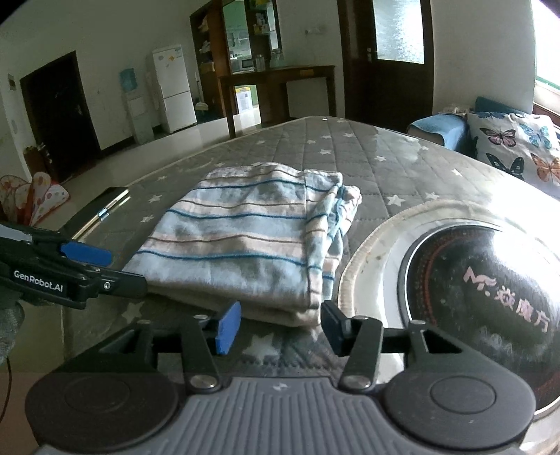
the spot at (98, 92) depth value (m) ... 3.1
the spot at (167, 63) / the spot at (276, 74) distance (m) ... 2.5
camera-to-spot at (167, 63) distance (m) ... 3.2
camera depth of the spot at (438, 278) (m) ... 0.2
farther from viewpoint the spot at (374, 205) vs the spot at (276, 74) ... spot at (276, 74)
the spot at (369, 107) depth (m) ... 2.2
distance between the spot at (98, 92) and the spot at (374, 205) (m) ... 4.7
